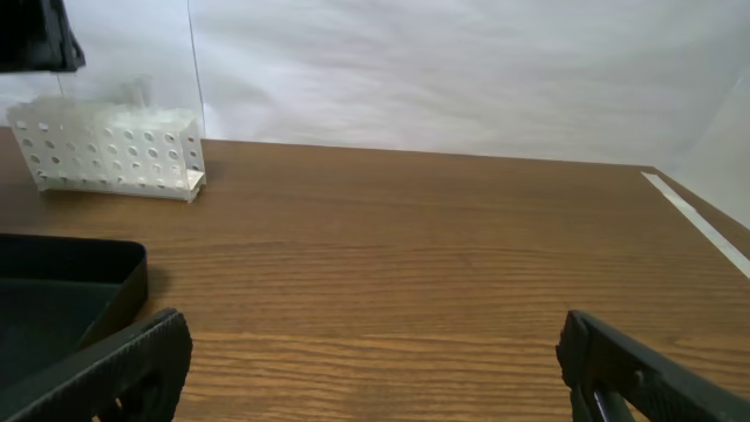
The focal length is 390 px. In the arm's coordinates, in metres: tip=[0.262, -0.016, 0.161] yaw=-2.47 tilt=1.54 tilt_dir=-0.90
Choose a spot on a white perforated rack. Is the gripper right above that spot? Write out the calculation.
White perforated rack: at (100, 147)
Spot straight below the gripper: below the picture
Gap right in the picture ≈ -0.297 m
Gap up in the picture ≈ 0.318 m
Picture right, in the arm's axes = (cos(yaw), sin(yaw)) = (cos(-2.47), sin(-2.47)) = (-0.783, -0.622)
Picture up, in the arm's axes = (-sin(yaw), cos(yaw)) = (0.622, -0.783)
Move = gap right × picture right + gap up × picture up = -0.297 × (-0.783, -0.622) + 0.318 × (0.622, -0.783) = (0.430, -0.064) m
Target = tip + move = (0.262, -0.016) + (0.430, -0.064) = (0.692, -0.080) m
Length of the move = √(0.430² + (-0.064)²) = 0.435 m
Lined up (within 0.02 m)? 0.435 ≥ 0.02, so no
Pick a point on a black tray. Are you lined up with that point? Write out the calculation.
Black tray: at (74, 287)
Spot straight below the gripper: below the picture
Gap right in the picture ≈ -0.249 m
Gap up in the picture ≈ 0.176 m
Picture right, in the arm's axes = (cos(yaw), sin(yaw)) = (cos(-2.47), sin(-2.47)) = (-0.783, -0.622)
Picture up, in the arm's axes = (-sin(yaw), cos(yaw)) = (0.622, -0.783)
Move = gap right × picture right + gap up × picture up = -0.249 × (-0.783, -0.622) + 0.176 × (0.622, -0.783) = (0.304, 0.017) m
Target = tip + move = (0.262, -0.016) + (0.304, 0.017) = (0.566, 0.001) m
Length of the move = √(0.304² + 0.017²) = 0.304 m
Lined up (within 0.02 m)? 0.304 ≥ 0.02, so no
